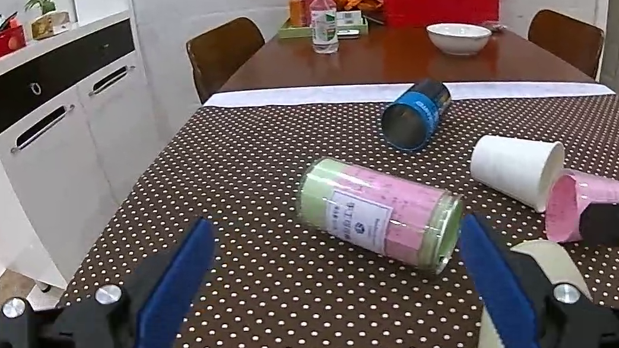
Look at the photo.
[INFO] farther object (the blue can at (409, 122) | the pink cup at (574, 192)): blue can
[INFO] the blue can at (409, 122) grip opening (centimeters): 6.3
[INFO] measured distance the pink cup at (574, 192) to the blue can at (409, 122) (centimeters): 22.5
